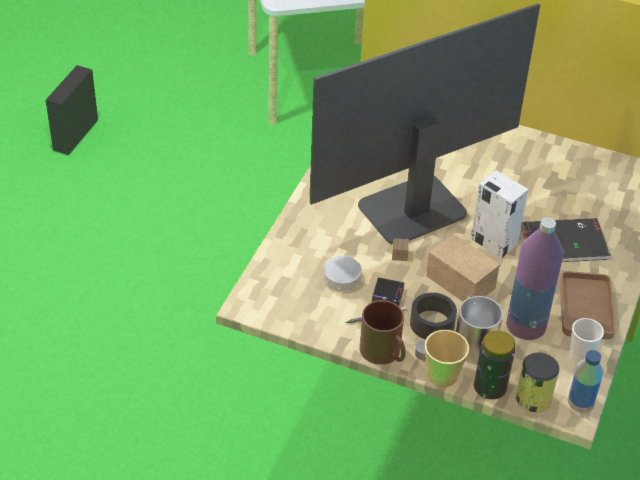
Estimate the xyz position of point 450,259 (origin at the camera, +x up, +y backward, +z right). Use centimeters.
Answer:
(-4.3, -287.3, 28.7)

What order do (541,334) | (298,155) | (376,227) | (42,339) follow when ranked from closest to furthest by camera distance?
(541,334) → (376,227) → (42,339) → (298,155)

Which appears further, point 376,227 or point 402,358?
point 376,227

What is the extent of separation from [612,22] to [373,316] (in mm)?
908

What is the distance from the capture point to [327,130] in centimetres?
275.3

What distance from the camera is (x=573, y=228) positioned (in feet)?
10.002

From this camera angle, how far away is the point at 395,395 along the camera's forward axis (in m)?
3.523

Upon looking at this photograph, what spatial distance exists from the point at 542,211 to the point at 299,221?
57.9 cm

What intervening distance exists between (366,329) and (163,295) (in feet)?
3.882

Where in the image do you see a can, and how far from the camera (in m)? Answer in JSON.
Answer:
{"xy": [537, 382], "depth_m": 2.610}

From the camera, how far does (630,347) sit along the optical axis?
366.9 cm

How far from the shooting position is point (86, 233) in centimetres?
392.1

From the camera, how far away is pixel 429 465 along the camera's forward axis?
3366 mm

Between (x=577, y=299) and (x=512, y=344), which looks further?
(x=577, y=299)

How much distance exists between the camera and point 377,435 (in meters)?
3.428

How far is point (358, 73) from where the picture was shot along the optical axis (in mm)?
2690

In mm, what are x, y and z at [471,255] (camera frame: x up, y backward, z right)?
(-34, -2884, 334)

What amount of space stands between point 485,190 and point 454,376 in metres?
0.453
